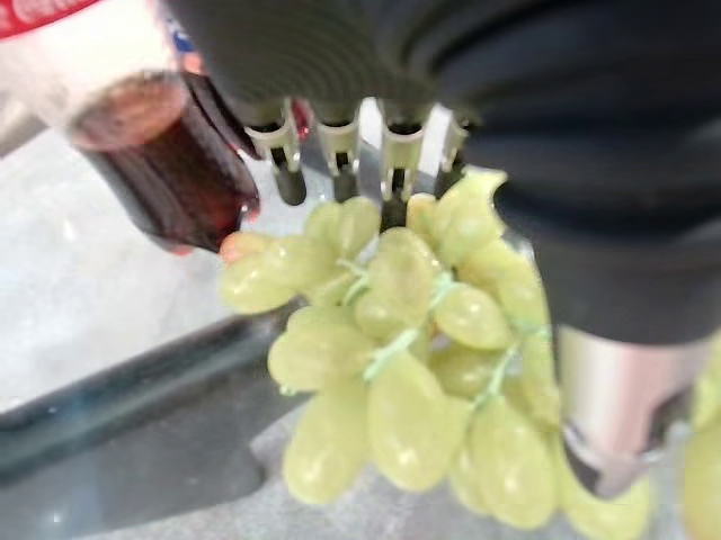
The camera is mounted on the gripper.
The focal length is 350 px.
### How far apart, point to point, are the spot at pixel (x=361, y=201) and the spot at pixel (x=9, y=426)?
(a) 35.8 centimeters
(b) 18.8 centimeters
(b)

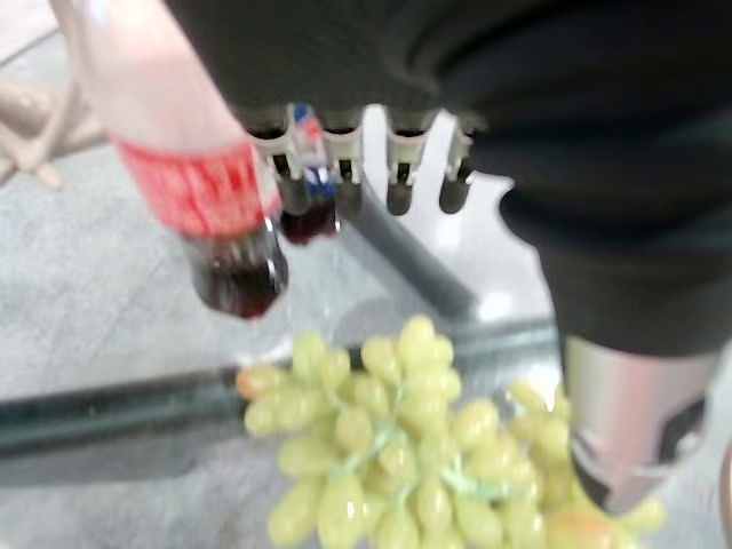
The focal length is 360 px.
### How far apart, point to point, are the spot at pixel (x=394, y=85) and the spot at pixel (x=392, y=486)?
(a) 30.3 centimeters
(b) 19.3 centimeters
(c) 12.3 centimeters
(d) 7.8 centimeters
(b)

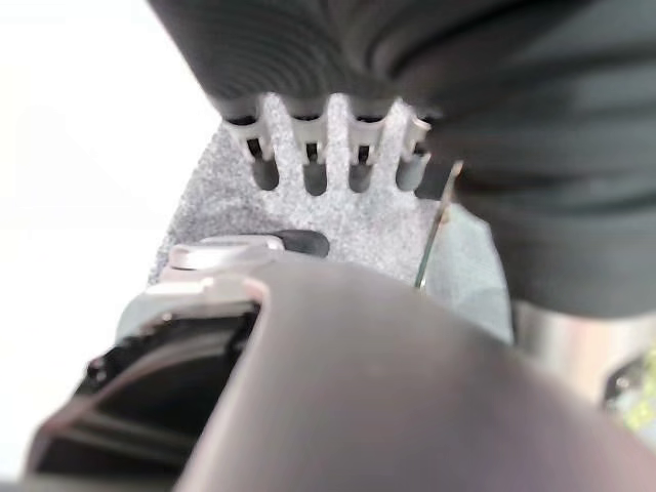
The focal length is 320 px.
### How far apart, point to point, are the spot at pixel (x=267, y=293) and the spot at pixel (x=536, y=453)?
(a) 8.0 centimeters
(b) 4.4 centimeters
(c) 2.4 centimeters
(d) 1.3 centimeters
(a)

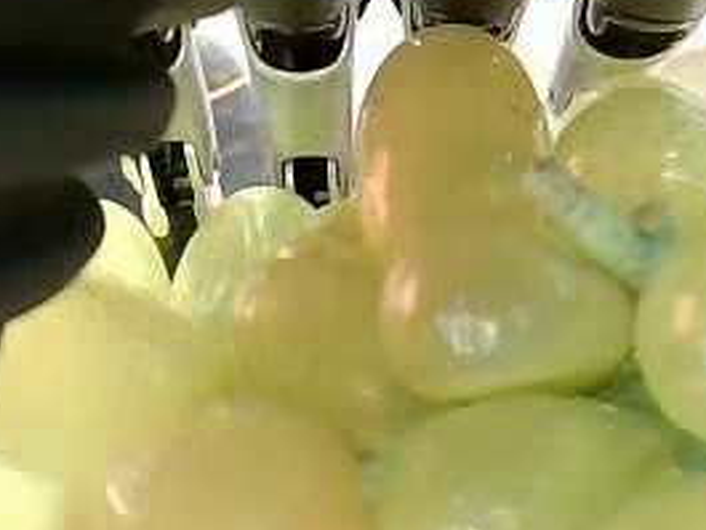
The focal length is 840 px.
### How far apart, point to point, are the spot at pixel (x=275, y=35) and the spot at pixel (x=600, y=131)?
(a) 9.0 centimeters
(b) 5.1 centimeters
(b)

